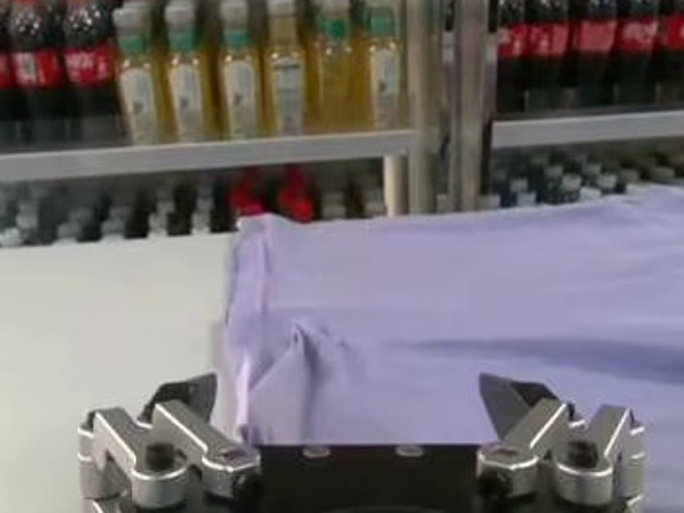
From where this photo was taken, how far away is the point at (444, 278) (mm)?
383 mm

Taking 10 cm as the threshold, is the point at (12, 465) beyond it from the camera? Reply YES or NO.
YES

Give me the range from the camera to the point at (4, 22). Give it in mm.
854 mm

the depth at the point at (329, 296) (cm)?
36.5 cm

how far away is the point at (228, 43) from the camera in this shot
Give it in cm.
90.4 cm

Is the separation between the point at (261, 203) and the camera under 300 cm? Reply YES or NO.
YES

